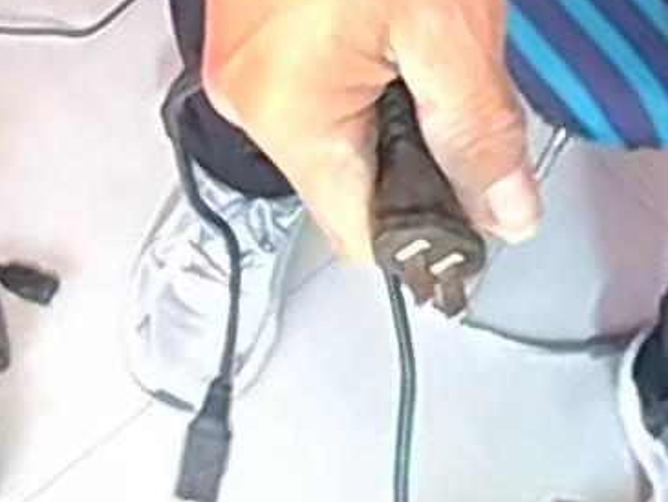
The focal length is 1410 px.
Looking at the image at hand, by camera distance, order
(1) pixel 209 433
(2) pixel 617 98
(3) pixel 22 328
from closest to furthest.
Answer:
(1) pixel 209 433 → (2) pixel 617 98 → (3) pixel 22 328

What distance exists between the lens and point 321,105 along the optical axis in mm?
343

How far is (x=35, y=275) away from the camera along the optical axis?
108.2 centimetres

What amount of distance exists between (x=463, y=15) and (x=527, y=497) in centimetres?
79.5

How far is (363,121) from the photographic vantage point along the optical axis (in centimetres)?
35.0

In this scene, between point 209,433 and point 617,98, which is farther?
point 617,98

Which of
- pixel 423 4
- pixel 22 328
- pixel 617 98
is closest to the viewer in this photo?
pixel 423 4

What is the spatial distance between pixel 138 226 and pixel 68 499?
8.71 inches

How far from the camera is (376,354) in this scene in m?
1.126

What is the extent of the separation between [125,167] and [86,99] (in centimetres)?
7.1

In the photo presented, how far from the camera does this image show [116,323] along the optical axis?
42.53 inches

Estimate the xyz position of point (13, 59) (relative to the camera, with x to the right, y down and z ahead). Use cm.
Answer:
(-26.5, -15.9, 114.7)

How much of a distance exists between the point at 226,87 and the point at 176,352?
701mm

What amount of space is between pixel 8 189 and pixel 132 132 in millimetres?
112

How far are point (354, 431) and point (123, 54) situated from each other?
0.366m

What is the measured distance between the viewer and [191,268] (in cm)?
103.7

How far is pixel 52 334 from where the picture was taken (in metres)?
1.067

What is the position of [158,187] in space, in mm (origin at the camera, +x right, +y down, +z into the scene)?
(-141, -50, 1123)

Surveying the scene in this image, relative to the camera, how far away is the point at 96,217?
1.110 metres

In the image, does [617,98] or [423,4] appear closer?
[423,4]

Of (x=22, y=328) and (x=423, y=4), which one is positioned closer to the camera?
(x=423, y=4)

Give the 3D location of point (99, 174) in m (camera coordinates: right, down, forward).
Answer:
(-0.188, -0.061, 1.123)

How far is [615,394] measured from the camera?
1109mm
